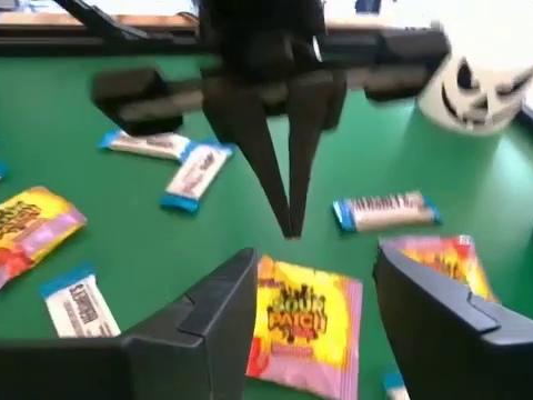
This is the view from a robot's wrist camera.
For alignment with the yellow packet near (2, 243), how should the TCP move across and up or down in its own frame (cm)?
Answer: The gripper should go 21.4 cm left and 6.3 cm down.
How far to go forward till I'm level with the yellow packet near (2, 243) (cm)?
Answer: About 13.2 cm, forward only.
